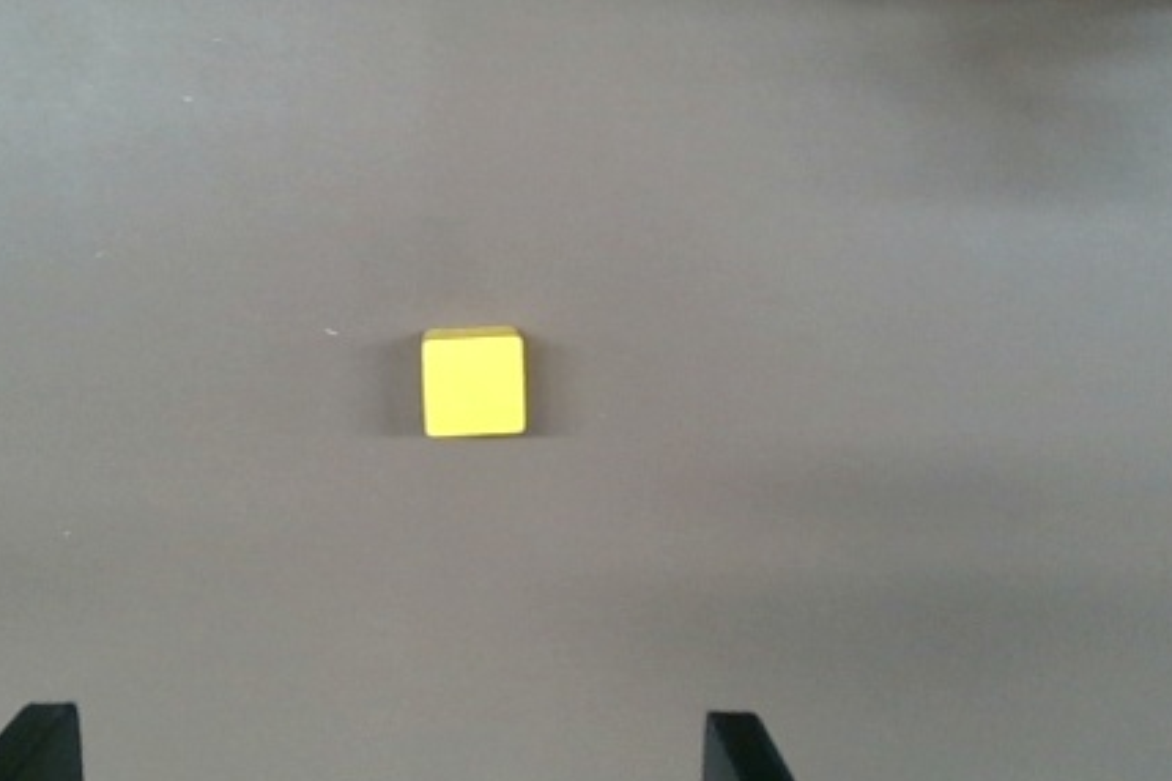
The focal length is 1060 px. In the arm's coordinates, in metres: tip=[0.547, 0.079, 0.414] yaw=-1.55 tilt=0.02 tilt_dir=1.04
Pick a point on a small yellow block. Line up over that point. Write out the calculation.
Small yellow block: at (475, 368)
Where the gripper would land: (458, 396)
Error right in the picture ~ 0.008 m
Error up in the picture ~ 0.014 m
Picture right, in the arm's axes = (cos(yaw), sin(yaw)) = (cos(-1.55), sin(-1.55)) = (0.021, -1.000)
Picture up, in the arm's axes = (-sin(yaw), cos(yaw)) = (1.000, 0.021)
Move = error right * picture right + error up * picture up = 0.008 * (0.021, -1.000) + 0.014 * (1.000, 0.021) = (0.014, -0.008) m
Goal = tip + move = (0.547, 0.079) + (0.014, -0.008) = (0.561, 0.071) m
Length of the move = sqrt(0.014**2 + (-0.008)**2) = 0.016 m
Lined up to begin with (within 0.02 m)? 0.016 < 0.02, so yes
